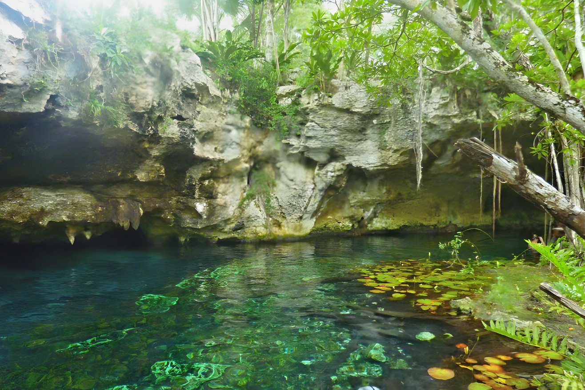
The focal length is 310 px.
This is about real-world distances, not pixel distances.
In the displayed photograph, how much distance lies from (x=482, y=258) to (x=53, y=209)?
1092cm

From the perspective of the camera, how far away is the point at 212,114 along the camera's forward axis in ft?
31.5

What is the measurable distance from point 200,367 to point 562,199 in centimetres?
317

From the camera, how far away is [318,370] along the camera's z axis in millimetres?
2725

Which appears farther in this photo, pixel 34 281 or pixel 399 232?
pixel 399 232

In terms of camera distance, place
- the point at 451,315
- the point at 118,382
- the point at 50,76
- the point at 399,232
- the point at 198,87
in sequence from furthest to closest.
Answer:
1. the point at 399,232
2. the point at 198,87
3. the point at 50,76
4. the point at 451,315
5. the point at 118,382

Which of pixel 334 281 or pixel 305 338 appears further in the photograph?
pixel 334 281

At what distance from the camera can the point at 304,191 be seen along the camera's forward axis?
1149 centimetres

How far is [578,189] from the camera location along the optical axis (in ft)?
17.7

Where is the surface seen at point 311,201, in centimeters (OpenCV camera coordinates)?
(71, 25, 1154)

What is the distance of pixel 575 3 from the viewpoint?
10.3ft

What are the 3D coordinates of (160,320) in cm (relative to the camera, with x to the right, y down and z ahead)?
(-163, 155, 387)

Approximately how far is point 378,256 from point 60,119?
8.15 meters

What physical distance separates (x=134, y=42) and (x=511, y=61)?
8070 millimetres

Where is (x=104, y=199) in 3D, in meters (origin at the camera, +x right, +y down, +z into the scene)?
(-5.47, 0.12, 9.12)

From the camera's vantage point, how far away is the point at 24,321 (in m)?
3.94

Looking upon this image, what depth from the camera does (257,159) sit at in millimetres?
11484

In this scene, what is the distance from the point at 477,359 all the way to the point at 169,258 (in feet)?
23.6

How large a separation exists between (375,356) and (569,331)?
203 cm

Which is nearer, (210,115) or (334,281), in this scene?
(334,281)

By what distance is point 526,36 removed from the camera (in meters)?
3.88

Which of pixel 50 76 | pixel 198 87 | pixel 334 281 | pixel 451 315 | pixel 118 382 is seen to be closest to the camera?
pixel 118 382

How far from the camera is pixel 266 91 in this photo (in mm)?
10633
